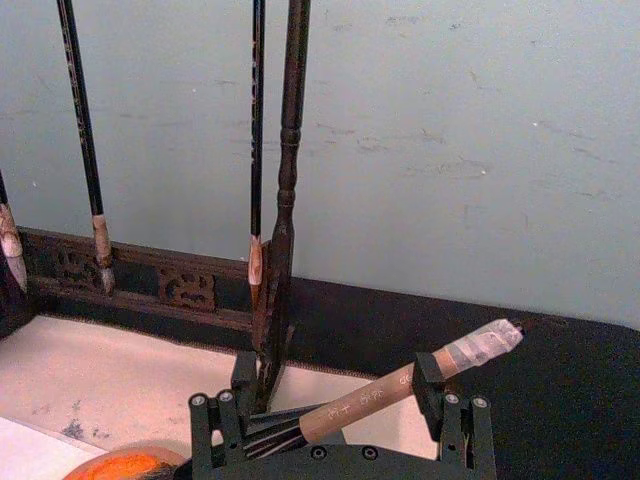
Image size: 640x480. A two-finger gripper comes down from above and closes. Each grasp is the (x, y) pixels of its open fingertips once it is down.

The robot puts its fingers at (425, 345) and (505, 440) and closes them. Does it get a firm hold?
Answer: Yes

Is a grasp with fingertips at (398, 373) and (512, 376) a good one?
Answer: Yes

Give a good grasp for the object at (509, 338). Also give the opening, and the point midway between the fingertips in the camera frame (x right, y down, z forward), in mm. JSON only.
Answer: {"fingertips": [[390, 360], [540, 402]], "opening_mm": 63, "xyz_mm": [64, 62, 172]}

